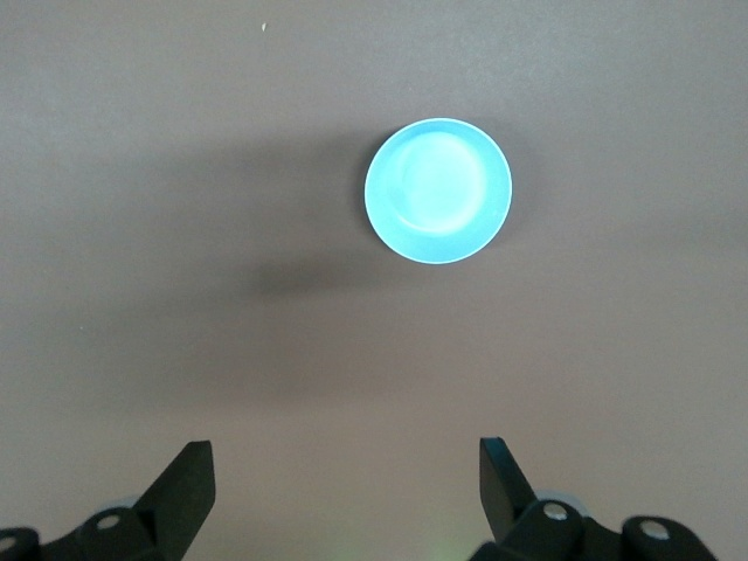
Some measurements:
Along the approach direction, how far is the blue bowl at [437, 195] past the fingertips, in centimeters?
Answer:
26.3 cm
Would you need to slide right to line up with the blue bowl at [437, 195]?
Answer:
yes
